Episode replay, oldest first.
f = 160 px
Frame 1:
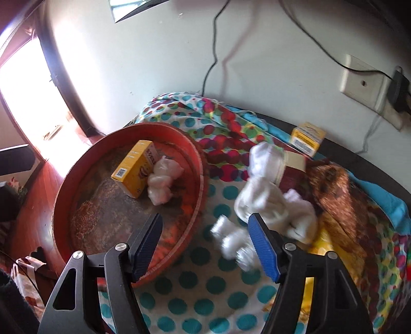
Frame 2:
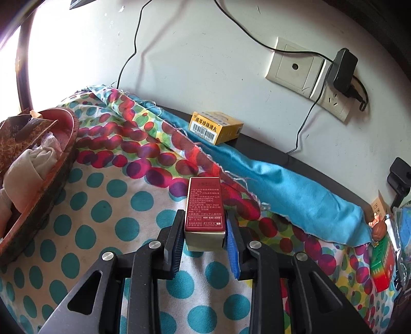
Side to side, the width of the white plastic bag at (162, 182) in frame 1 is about 3.8 centimeters.
